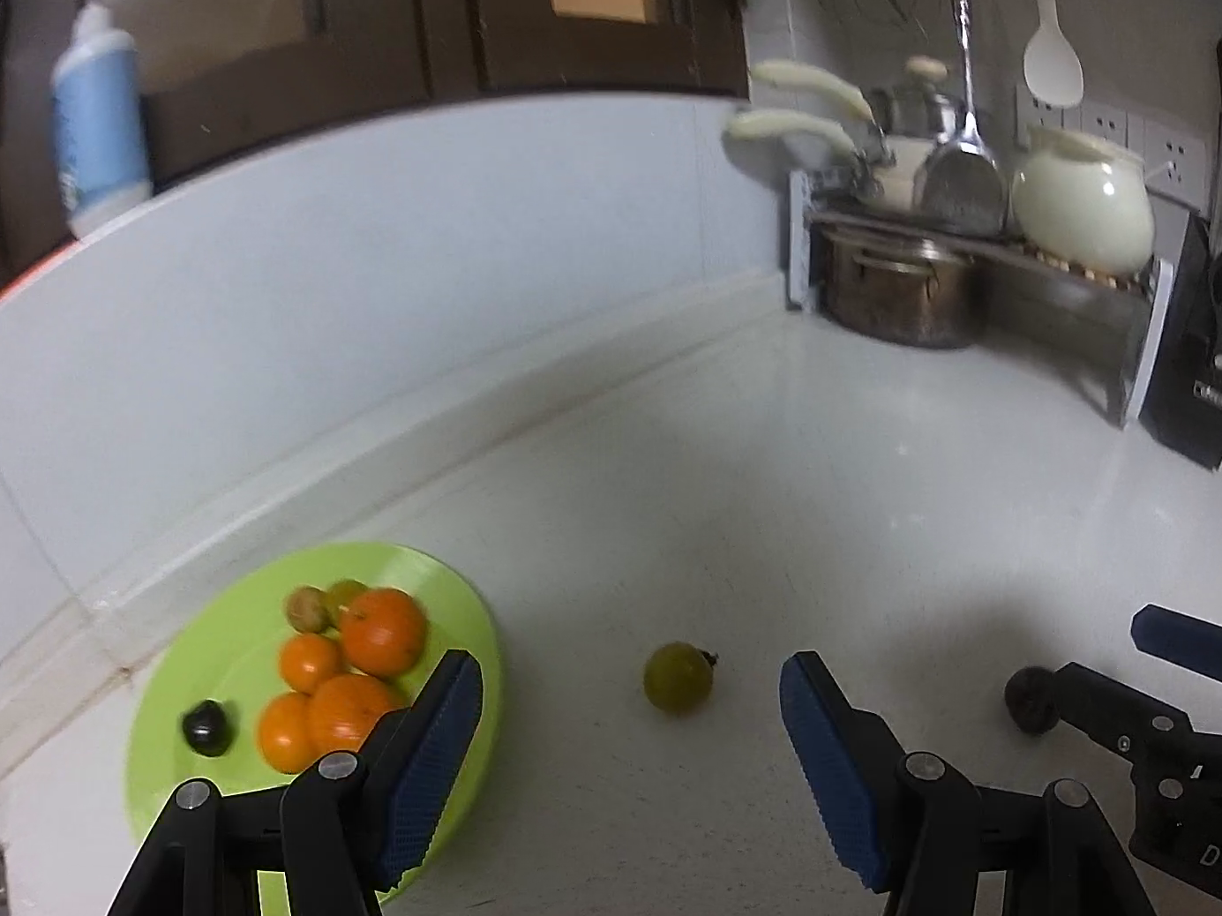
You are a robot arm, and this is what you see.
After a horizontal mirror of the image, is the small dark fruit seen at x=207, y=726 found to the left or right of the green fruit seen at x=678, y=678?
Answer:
Right
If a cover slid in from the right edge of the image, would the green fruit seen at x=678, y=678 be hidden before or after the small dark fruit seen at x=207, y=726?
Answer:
Before
